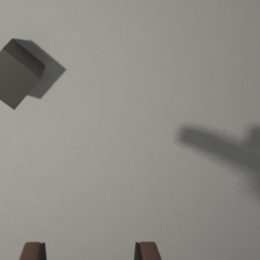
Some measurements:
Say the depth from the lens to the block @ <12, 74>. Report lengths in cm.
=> Estimated at 22.0 centimeters.
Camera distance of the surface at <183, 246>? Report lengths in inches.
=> That's 15.1 inches.
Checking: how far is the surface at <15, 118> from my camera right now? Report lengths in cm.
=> 27.4 centimeters or so.
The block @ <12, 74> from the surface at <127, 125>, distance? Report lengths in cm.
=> 11.7 centimeters or so.
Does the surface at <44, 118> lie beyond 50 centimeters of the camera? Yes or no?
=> no
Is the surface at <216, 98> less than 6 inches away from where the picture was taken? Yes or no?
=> no
